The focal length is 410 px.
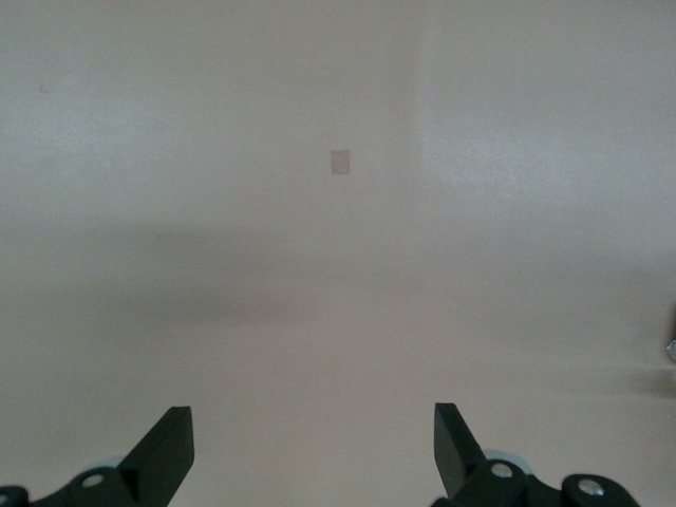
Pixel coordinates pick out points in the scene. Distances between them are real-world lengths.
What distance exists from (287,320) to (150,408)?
23.3cm

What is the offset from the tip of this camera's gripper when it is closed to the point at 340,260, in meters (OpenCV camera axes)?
(0.009, -0.059, 0.372)

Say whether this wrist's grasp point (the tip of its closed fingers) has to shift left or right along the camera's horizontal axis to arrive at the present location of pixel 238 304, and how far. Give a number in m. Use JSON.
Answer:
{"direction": "left", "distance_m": 0.127}

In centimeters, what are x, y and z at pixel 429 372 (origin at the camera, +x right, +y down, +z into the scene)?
(12.1, 15.7, 56.3)

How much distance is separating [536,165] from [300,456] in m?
0.510

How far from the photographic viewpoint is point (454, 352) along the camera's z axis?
1.832 feet

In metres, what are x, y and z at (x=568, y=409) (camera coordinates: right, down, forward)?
(0.322, 0.214, 0.574)

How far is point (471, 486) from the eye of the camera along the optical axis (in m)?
0.100

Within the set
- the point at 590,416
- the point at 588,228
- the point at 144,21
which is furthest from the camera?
the point at 590,416

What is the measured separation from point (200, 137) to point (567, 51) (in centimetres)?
46.6

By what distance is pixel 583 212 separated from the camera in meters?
0.529

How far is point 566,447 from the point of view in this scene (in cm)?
58.3

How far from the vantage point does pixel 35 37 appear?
1.610 feet

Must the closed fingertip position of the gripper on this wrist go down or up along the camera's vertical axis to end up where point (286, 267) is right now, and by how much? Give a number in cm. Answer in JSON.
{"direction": "up", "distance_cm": 5.0}

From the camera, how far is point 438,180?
20.52 inches

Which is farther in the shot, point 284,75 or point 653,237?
point 653,237

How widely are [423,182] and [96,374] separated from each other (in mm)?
512

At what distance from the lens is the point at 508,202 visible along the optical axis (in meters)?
0.526

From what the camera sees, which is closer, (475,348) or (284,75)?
(284,75)

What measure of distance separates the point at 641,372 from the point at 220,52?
70.2 cm

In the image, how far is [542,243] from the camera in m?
0.536

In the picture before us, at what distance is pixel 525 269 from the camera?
541 mm

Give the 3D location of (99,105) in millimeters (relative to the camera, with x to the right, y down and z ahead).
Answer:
(-300, -190, 504)

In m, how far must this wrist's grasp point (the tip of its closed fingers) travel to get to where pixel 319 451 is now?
0.469

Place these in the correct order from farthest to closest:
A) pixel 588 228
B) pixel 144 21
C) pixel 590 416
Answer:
pixel 590 416, pixel 588 228, pixel 144 21

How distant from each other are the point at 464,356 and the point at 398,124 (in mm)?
321

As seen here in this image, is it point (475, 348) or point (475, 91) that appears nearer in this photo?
point (475, 91)
